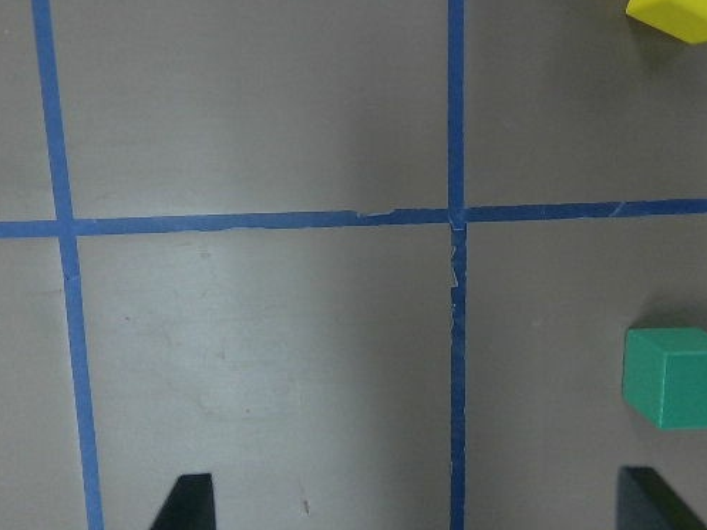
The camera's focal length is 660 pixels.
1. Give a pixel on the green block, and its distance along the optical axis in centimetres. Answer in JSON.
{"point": [682, 375], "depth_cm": 39}
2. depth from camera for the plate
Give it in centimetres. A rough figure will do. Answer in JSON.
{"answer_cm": null}
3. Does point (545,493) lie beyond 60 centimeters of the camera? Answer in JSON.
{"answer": false}
